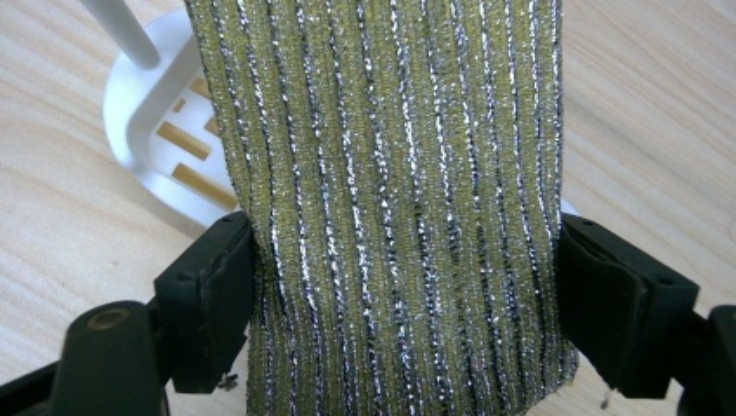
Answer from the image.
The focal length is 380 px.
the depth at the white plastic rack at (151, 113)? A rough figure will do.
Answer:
11 cm
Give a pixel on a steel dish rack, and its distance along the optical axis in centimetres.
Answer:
I can't tell, because I don't see any steel dish rack.
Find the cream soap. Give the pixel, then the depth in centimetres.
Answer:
No cream soap in view, so I can't say.
